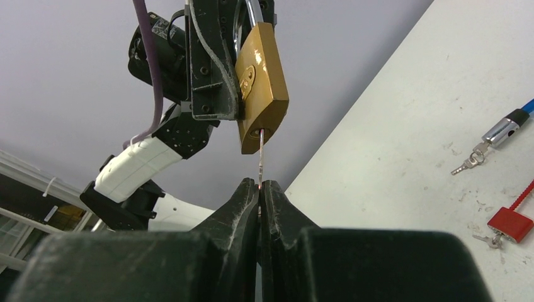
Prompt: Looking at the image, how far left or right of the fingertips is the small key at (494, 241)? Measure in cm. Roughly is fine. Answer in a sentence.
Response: The off-center distance of the small key at (494, 241) from the gripper centerline is 30 centimeters to the right.

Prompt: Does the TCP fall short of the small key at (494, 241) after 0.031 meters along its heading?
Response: Yes

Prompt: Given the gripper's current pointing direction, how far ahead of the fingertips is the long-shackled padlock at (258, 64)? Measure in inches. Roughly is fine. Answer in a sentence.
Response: Along the gripper's pointing direction, the long-shackled padlock at (258, 64) lies ahead of the fingertips by 2 inches.

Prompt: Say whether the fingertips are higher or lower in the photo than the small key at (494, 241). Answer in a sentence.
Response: In the photo, the fingertips appear higher than the small key at (494, 241).

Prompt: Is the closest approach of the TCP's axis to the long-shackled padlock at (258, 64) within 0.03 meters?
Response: No

